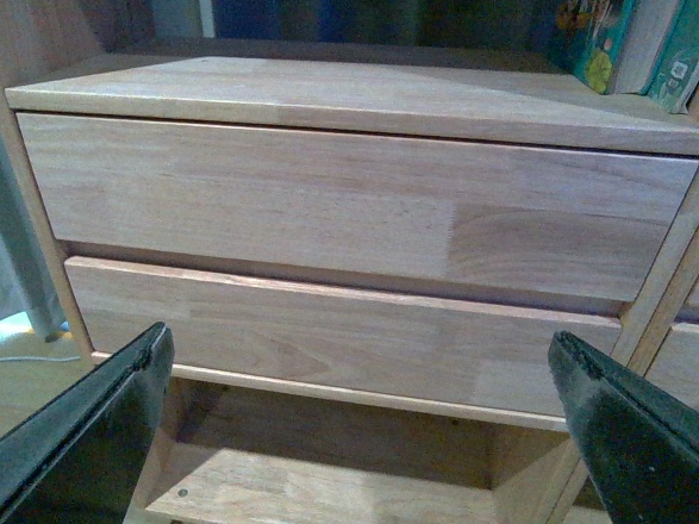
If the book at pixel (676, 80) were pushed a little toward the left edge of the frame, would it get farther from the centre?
no
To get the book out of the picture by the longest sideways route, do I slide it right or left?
left
